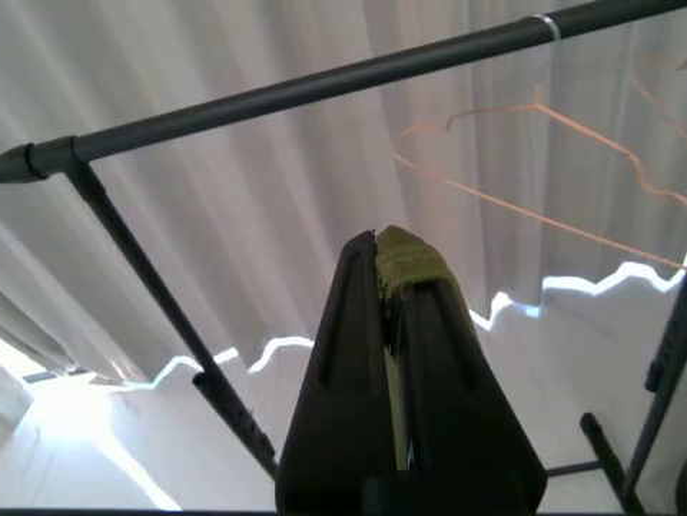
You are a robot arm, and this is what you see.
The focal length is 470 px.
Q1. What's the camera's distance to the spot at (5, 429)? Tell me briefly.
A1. The z-distance from the camera to the spot at (5, 429) is 166 centimeters.

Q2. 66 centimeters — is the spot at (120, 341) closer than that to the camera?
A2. No.

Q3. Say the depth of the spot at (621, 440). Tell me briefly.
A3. Seen from the camera, the spot at (621, 440) lies at a depth of 117 centimeters.

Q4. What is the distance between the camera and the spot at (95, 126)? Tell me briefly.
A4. The camera is separated from the spot at (95, 126) by 106 centimeters.

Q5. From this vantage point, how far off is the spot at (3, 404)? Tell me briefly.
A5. The spot at (3, 404) sits 163 centimeters from the camera.

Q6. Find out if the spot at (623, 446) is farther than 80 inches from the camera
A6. No.

